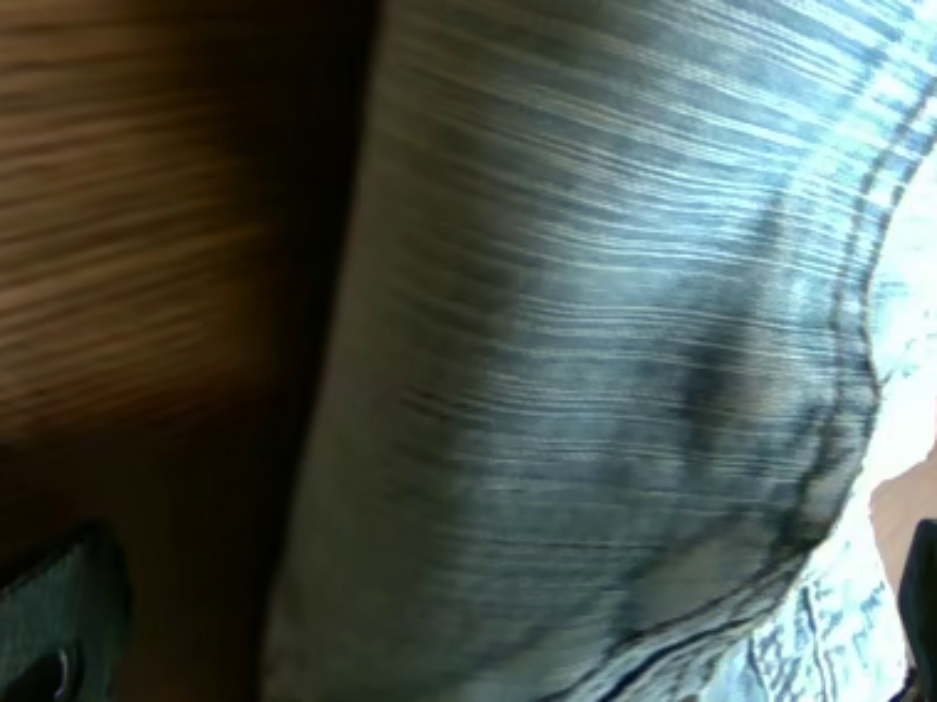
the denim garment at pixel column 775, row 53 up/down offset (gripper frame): up: 58 mm
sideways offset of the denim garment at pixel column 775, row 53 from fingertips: right: 25 mm
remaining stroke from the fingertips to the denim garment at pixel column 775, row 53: 7 mm
